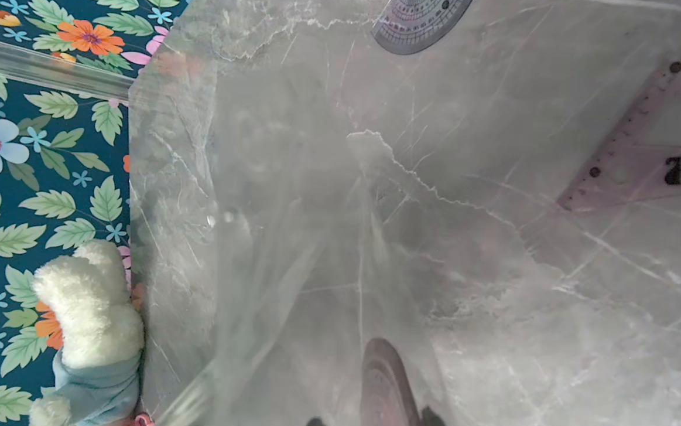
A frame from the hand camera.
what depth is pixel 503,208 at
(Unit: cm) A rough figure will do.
It's roughly 21 cm from the lens.
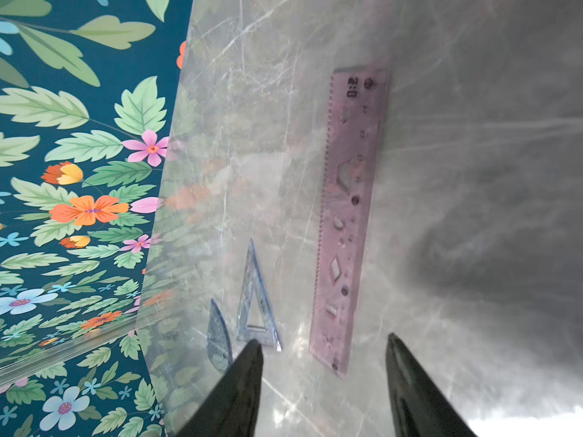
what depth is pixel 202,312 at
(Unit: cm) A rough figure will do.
It's roughly 33 cm from the lens.
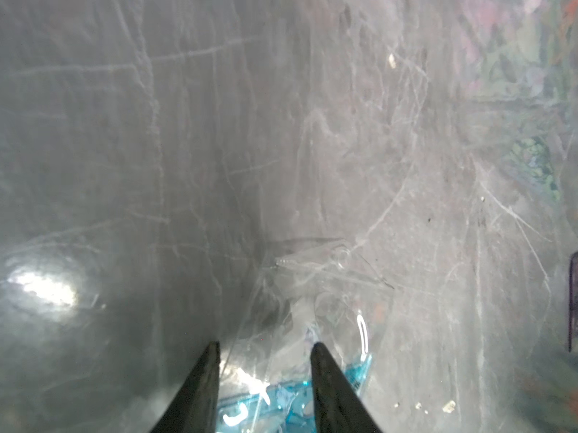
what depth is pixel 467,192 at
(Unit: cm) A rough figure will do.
It's roughly 16 cm from the lens.
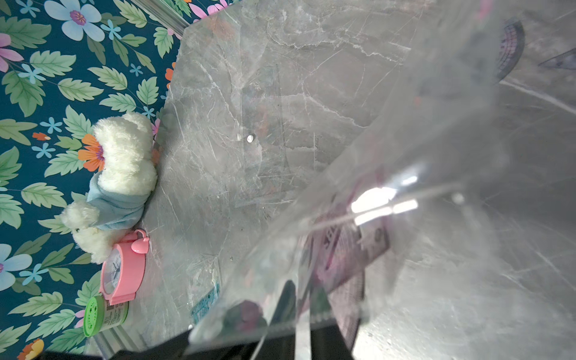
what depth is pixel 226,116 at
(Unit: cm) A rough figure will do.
It's roughly 40 cm from the lens.
